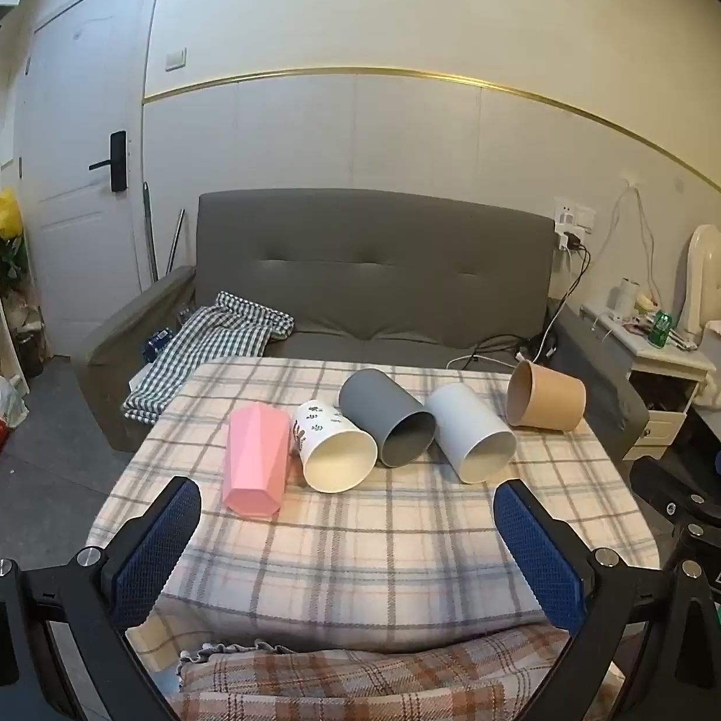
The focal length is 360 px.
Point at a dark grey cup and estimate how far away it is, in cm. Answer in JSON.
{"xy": [385, 416], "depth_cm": 34.1}
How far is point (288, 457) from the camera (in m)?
0.337
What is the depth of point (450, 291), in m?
1.023
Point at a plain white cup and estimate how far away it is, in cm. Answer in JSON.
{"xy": [469, 432], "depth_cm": 32.9}
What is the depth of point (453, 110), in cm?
85.1
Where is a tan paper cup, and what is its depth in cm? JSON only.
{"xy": [544, 401], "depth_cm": 38.4}
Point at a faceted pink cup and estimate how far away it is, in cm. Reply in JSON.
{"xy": [256, 467], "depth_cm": 29.0}
